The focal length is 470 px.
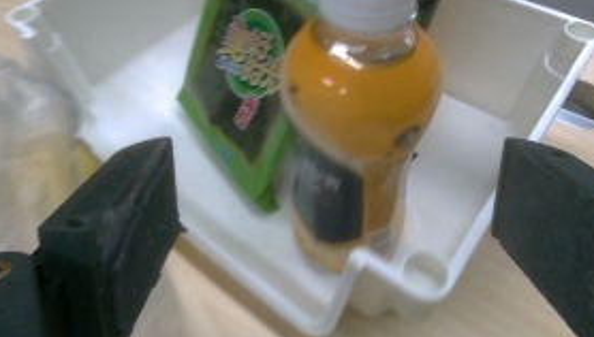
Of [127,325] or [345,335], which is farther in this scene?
[345,335]

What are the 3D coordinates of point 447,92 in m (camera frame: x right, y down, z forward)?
(0.107, -0.054, 0.328)

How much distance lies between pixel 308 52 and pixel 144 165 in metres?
0.086

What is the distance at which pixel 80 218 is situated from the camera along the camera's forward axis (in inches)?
2.72

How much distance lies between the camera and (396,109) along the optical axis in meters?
0.153

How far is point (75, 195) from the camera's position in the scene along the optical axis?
0.077m

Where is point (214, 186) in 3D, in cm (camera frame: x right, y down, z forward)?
(-5.1, 1.1, 29.0)

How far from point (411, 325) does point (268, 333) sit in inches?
2.82

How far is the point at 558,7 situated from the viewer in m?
1.439

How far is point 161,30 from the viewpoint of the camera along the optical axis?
0.366 metres

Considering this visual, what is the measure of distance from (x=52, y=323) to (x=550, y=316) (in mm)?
242

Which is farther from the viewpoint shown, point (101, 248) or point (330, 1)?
point (330, 1)

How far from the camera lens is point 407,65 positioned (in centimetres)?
15.0

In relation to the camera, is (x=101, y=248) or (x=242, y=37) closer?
(x=101, y=248)

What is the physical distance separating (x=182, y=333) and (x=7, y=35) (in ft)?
1.056

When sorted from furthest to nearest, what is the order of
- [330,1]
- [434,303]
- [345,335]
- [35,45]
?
1. [35,45]
2. [345,335]
3. [434,303]
4. [330,1]

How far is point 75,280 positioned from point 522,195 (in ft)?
0.251

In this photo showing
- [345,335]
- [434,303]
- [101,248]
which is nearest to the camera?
[101,248]

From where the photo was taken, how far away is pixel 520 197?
87mm

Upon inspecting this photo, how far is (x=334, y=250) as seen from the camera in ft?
0.755

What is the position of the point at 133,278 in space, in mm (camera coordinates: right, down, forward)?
(-27, 18, 77)

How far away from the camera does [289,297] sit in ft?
0.812

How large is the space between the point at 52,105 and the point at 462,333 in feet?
0.719
